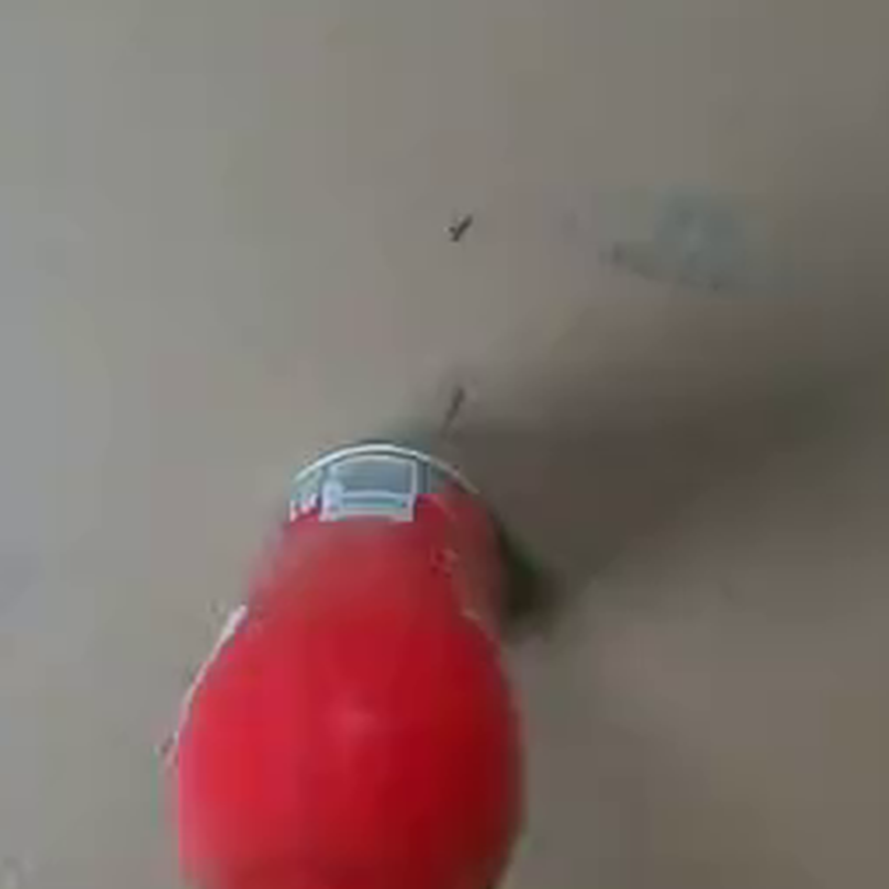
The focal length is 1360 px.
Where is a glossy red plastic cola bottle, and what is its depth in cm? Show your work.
Position in the image: (348, 757)
Edges: (184, 849), (501, 869)
Size in the image = √((501 - 184)² + (869 - 849)²) = 318 px
Real size ≈ 4.0 cm
Depth = focal length × real size / size in the image = 1360 × 4.0 / 318 = 17.1 cm
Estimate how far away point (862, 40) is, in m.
0.267
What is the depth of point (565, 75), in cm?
27.2
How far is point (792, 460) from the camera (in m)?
0.291
